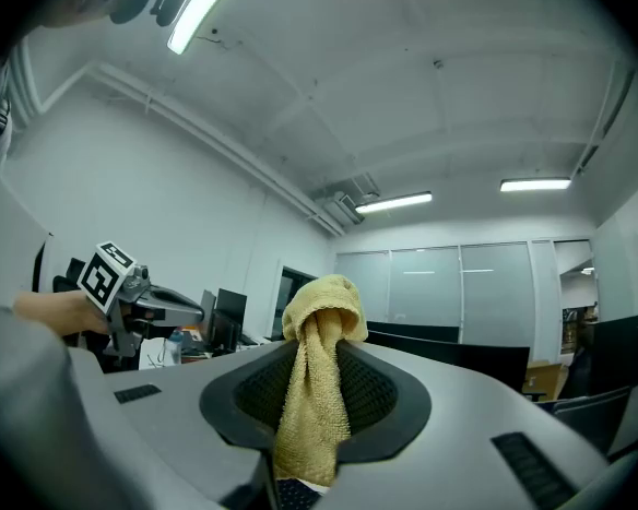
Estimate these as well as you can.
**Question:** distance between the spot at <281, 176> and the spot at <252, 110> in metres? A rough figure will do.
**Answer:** 1.0

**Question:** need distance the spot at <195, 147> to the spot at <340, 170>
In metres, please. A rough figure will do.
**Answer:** 2.3

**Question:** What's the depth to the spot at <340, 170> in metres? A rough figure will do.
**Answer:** 2.7

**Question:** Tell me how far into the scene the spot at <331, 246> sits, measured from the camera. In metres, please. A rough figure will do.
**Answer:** 3.7

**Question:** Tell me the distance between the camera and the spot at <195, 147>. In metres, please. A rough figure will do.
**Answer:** 1.7

